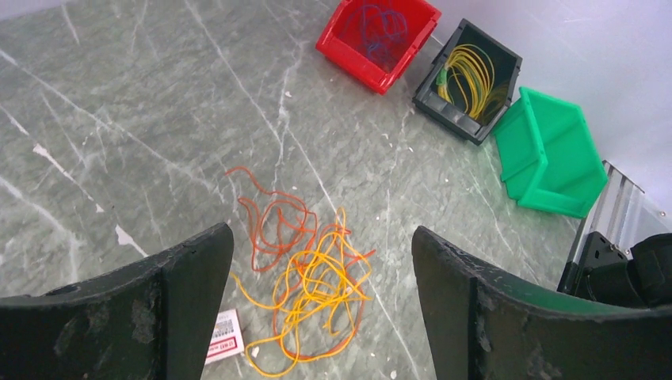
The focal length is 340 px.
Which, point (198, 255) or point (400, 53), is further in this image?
point (400, 53)

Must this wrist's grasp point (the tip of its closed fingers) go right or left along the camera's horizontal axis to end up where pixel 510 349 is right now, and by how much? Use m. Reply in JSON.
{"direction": "right", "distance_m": 0.041}

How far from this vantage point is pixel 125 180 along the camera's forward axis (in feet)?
1.129

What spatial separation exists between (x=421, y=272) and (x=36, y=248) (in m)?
0.336

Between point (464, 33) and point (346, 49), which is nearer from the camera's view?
point (346, 49)

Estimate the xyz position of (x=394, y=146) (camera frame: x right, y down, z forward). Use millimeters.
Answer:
(84, -65, 485)

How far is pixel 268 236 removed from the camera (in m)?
0.368

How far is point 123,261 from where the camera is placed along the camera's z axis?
312 mm

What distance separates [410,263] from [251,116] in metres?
0.266

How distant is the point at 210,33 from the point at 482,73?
17.32 inches

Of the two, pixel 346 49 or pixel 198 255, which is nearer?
pixel 198 255

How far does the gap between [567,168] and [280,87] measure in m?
0.460

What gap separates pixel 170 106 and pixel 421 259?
0.371 metres

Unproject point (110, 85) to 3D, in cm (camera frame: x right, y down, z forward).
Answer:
(-25.5, -12.2, 38.4)

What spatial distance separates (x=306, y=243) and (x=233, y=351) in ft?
0.426

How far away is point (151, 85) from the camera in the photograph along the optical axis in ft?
1.315

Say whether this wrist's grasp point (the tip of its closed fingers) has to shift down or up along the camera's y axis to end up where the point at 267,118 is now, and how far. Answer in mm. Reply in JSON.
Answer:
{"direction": "up", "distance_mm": 111}

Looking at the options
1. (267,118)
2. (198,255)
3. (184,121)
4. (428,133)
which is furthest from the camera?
(428,133)

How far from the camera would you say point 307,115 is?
1.503ft

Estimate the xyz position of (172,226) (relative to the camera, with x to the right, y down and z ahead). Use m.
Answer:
(-0.162, 0.035, 0.340)

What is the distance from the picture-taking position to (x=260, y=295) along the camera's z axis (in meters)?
0.338

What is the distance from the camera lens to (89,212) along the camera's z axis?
32.1 cm

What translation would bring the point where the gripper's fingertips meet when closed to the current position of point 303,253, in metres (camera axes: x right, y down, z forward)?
(-0.028, 0.049, 0.222)

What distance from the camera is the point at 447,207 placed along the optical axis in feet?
1.534

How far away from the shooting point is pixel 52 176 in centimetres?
32.3

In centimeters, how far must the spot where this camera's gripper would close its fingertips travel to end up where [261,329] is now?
21.9

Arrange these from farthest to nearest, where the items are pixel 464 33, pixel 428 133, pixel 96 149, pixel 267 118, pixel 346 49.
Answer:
pixel 464 33, pixel 428 133, pixel 346 49, pixel 267 118, pixel 96 149
